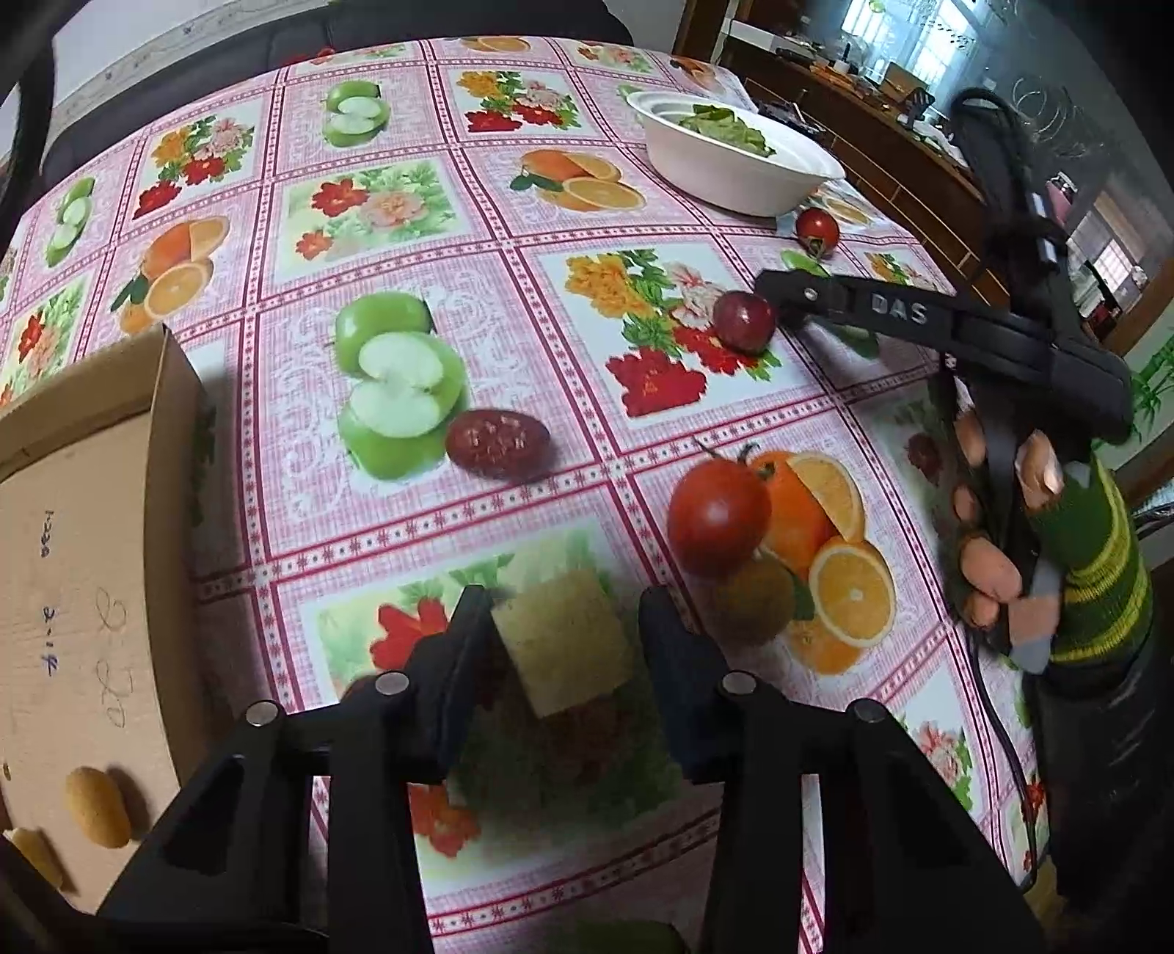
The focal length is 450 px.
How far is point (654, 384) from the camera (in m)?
0.17
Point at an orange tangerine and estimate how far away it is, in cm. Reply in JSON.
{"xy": [601, 194], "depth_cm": 22.5}
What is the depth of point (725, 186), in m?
0.21
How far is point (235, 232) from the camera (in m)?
0.17
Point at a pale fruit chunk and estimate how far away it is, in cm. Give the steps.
Pixel: (560, 630)
Edges: (513, 665), (618, 618)
Size in the image = sqrt((618 - 513)^2 + (665 - 618)^2) = 115 px
Physical size: about 2.8 cm
Depth = focal length * physical size / size in the image = 450 * 2.8 / 115 = 11.0 cm
